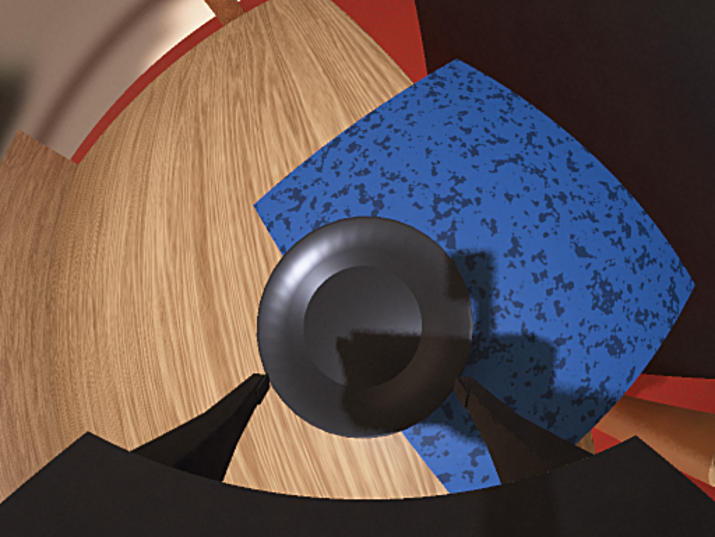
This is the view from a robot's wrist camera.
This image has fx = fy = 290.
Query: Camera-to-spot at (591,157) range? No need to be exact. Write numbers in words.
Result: two hundred thirty-six millimetres
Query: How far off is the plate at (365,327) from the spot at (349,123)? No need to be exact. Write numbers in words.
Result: two hundred fifty-two millimetres
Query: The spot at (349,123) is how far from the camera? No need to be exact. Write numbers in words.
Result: three hundred thirty-eight millimetres
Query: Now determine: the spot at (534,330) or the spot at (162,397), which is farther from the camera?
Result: the spot at (162,397)
